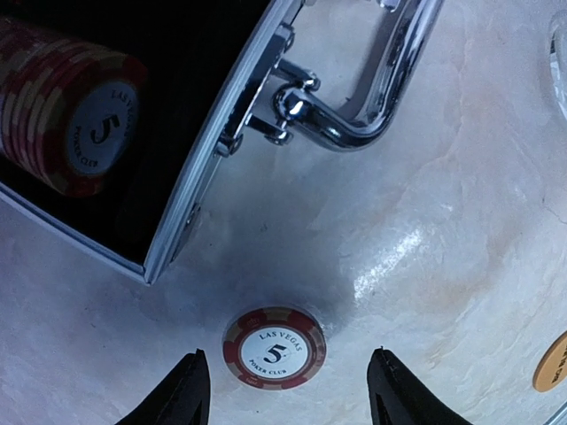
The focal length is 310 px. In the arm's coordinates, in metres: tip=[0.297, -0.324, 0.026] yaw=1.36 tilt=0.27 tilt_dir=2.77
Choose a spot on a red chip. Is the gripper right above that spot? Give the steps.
Red chip: at (275, 347)
Going straight down, the gripper lands at: (286, 340)
Error right in the image ≈ -0.004 m
Error up in the image ≈ -0.003 m
Image right, in the arm's axes = (cos(yaw), sin(yaw)) = (cos(1.36), sin(1.36)) = (0.209, 0.978)
Image up, in the arm's axes = (-sin(yaw), cos(yaw)) = (-0.978, 0.209)
Move = error right × image right + error up × image up = -0.004 × (0.209, 0.978) + (-0.003) × (-0.978, 0.209) = (0.002, -0.005) m
Target = tip + move = (0.297, -0.324) + (0.002, -0.005) = (0.299, -0.329) m
Distance to move = √(0.002² + (-0.005)²) = 0.005 m
Lined up (within 0.02 m)? 0.005 < 0.02, so yes
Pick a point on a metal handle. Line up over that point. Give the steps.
Metal handle: at (371, 97)
Going straight down, the gripper lands at: (286, 340)
Error right in the image ≈ 0.028 m
Error up in the image ≈ 0.085 m
Image right, in the arm's axes = (cos(yaw), sin(yaw)) = (cos(1.36), sin(1.36)) = (0.209, 0.978)
Image up, in the arm's axes = (-sin(yaw), cos(yaw)) = (-0.978, 0.209)
Move = error right × image right + error up × image up = 0.028 × (0.209, 0.978) + 0.085 × (-0.978, 0.209) = (-0.077, 0.045) m
Target = tip + move = (0.297, -0.324) + (-0.077, 0.045) = (0.220, -0.279) m
Distance to move = √((-0.077)² + 0.045²) = 0.089 m
Lined up already (within 0.02 m)? 0.089 ≥ 0.02, so no
